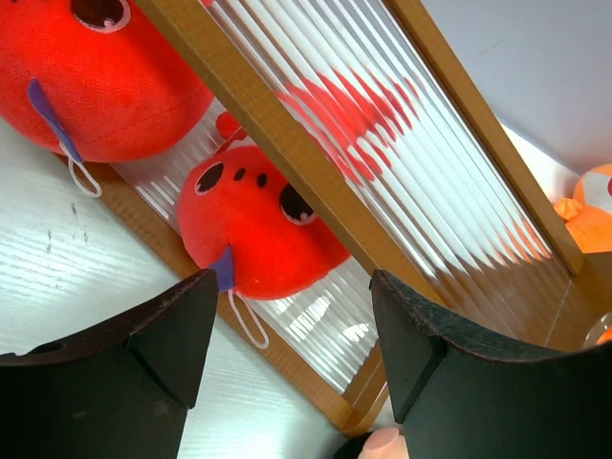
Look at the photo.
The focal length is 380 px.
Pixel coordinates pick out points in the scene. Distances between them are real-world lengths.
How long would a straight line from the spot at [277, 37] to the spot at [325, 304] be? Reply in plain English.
My estimate is 22.4cm.

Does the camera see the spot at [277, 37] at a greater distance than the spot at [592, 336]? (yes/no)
No.

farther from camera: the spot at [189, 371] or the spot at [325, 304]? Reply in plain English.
The spot at [325, 304] is more distant.

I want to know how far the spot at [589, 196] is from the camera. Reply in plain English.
Around 53.3cm.

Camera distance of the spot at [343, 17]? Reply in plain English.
About 19.8cm.

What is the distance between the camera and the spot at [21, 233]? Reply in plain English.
Somewhere near 23.6cm.

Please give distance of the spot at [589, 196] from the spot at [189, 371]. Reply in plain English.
It's about 61.5cm.

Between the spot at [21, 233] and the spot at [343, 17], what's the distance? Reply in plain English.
Best guess: 23.5cm.

